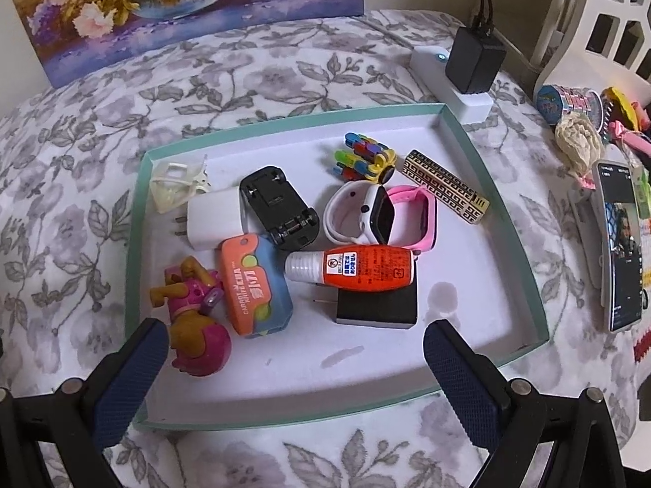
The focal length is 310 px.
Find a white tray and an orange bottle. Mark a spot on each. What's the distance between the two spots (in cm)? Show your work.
White tray: at (316, 369), depth ≈ 19.0 cm
Orange bottle: at (347, 267), depth ≈ 17.2 cm
Difference across the image ≈ 7.3 cm
Depth difference = 19.0 - 17.2 = 1.8 cm
Straight-line distance = sqrt(difference across the image^2 + depth difference^2) = sqrt(7.3^2 + 1.8^2) = 7.5 cm
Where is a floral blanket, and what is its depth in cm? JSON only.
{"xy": [57, 251], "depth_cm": 25.3}
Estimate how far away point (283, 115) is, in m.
0.300
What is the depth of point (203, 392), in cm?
18.7
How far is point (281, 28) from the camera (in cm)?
39.1
